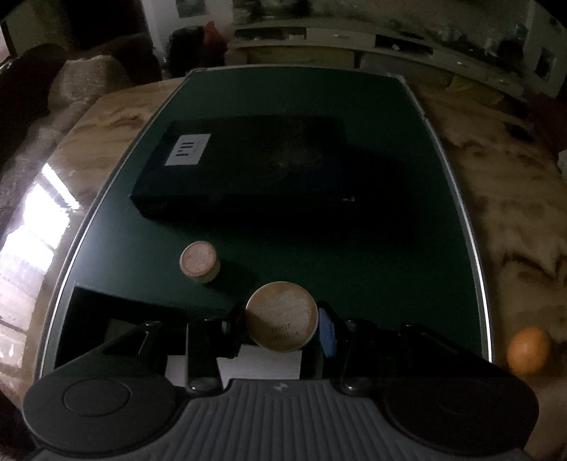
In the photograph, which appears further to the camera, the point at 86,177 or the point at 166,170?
the point at 86,177

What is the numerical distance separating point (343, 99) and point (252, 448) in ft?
1.79

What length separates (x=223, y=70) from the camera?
56.3cm

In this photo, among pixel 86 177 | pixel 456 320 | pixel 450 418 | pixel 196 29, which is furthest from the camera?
pixel 196 29

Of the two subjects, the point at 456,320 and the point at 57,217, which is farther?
the point at 57,217

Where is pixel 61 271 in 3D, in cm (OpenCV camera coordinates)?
(-31.8, 4.0, 28.5)

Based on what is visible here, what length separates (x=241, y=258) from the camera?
0.29 m

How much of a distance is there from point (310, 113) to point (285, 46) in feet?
4.77

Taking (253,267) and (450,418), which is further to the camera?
(253,267)

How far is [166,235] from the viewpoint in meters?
0.31

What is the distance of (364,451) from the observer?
3.5 centimetres

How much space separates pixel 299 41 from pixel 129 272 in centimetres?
176.5

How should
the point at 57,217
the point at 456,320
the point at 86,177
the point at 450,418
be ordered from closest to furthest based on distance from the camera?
1. the point at 450,418
2. the point at 456,320
3. the point at 57,217
4. the point at 86,177

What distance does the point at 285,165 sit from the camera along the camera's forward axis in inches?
11.64

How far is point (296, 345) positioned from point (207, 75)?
0.67 meters

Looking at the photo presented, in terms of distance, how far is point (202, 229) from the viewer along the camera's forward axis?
0.31 meters

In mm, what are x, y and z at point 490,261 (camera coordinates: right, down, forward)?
(290, 24, 281)

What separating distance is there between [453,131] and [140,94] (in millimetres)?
786

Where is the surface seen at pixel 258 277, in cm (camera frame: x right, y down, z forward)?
(-2.4, 3.5, 27.8)

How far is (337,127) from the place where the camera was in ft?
1.08

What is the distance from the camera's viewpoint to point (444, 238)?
0.954ft

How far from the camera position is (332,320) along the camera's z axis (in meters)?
0.10

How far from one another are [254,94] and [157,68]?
1239 millimetres
